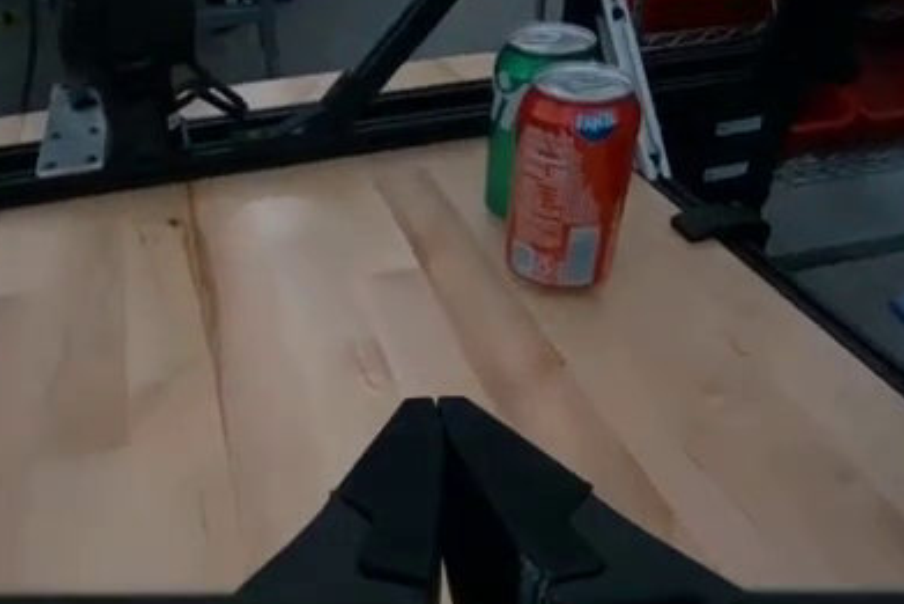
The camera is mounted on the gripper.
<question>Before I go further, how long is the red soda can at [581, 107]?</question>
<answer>Estimated 12.6 cm.</answer>
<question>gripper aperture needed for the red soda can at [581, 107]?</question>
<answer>Roughly 6.1 cm.</answer>
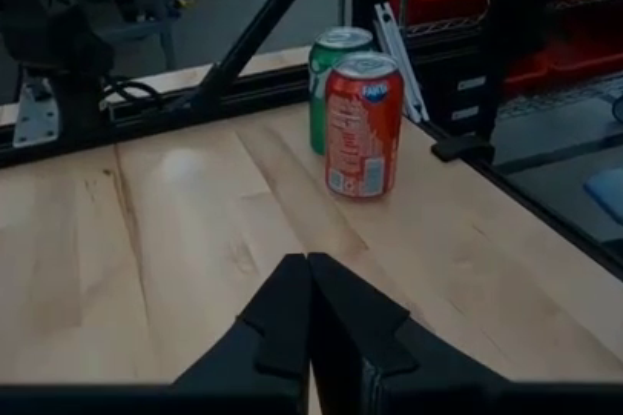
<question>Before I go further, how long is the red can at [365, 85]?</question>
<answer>Estimated 12.7 cm.</answer>
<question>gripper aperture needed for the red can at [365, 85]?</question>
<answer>Roughly 6.1 cm.</answer>
